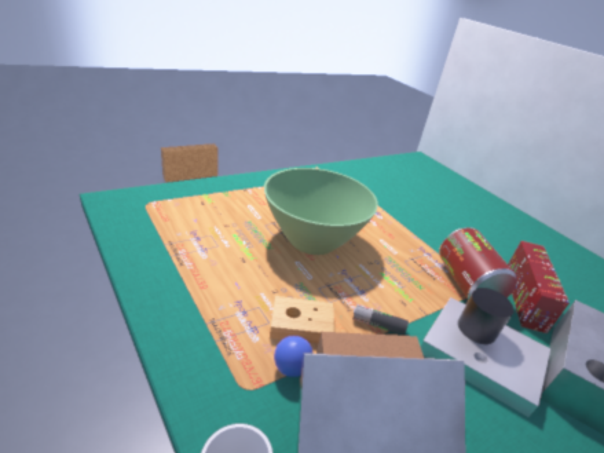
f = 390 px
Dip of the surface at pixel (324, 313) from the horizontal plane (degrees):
1 degree
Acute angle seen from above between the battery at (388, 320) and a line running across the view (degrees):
19 degrees
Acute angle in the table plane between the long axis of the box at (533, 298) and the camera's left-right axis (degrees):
75 degrees
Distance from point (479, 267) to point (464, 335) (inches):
4.2 inches
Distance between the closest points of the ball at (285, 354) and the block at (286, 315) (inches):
0.7 inches
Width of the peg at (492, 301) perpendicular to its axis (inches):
2.0 inches
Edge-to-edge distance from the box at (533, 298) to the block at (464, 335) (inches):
1.8 inches
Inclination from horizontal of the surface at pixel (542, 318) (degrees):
90 degrees
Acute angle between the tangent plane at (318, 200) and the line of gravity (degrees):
31 degrees
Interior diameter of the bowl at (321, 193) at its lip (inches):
6.6 inches
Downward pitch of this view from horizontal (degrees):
33 degrees
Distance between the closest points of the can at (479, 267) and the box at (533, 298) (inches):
0.8 inches
